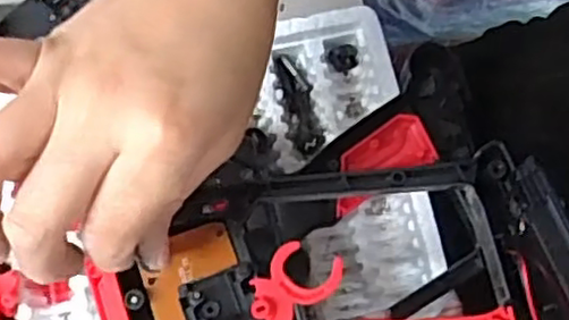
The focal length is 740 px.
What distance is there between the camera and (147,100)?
0.755 feet

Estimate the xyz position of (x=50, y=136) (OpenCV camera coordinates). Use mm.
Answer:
(-74, -7, 235)

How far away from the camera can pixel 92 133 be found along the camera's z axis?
0.232 m

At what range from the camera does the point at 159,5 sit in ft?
0.826

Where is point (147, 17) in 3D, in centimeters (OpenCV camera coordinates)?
(-4.6, -4.8, 24.9)

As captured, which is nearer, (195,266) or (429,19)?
(195,266)

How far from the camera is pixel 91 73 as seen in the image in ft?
0.776

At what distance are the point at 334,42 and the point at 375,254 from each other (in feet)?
0.440

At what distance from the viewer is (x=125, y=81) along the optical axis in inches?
9.18

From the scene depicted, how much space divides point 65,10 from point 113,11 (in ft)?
0.815

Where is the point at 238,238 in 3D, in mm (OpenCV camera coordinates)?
(-20, 34, 322)

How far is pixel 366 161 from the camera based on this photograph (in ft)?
1.376

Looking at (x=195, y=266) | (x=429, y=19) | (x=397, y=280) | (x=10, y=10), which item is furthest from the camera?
(x=429, y=19)

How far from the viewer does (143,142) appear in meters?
0.232

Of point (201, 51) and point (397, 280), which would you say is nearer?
point (201, 51)

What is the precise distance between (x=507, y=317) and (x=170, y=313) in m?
0.140

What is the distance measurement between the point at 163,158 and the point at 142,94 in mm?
21

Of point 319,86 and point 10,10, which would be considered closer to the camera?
point 319,86

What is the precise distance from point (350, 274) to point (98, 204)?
22.8 centimetres

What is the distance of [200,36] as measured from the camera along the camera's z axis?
24.8 cm

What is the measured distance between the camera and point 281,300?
0.988 feet

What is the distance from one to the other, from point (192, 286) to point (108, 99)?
108 millimetres

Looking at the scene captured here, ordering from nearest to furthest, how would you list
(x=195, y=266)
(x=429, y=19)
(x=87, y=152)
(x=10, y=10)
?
(x=87, y=152), (x=195, y=266), (x=10, y=10), (x=429, y=19)
